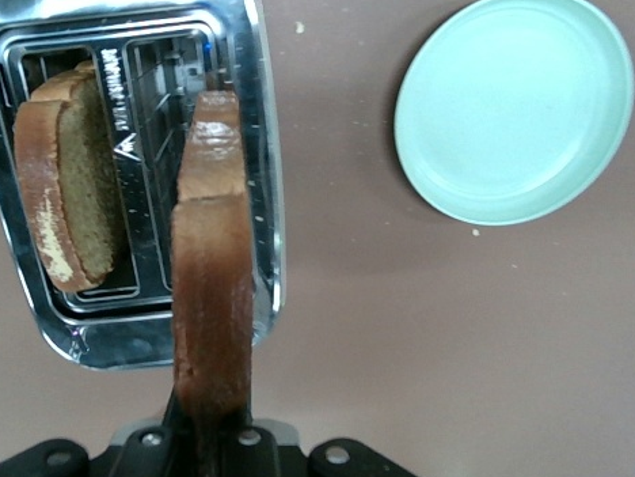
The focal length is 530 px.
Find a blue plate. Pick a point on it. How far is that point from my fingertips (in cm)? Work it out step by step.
Where the fingertips would meet: at (212, 396), depth ≈ 16.4 cm
Blue plate: at (514, 109), depth ≈ 45.2 cm
Ahead = object depth - fingertip depth = 45.2 - 16.4 = 28.8 cm
Right of the fingertips ≈ 24.3 cm
Down from the fingertips ≈ -13.8 cm
Straight-line distance = √(ahead² + right² + down²) = √(28.8² + 24.3² + (-13.8)²) = 40.1 cm
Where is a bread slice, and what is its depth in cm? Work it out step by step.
Position in the image: (65, 165)
Opposite edges: (47, 81), (89, 287)
Apparent size = √((89 - 47)² + (287 - 81)²) = 210 px
Actual size ≈ 10.2 cm
Depth = focal length × actual size / apparent size = 530 × 10.2 / 210 = 25.7 cm
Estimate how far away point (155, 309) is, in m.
0.30
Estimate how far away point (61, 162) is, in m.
0.23
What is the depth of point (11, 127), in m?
0.26
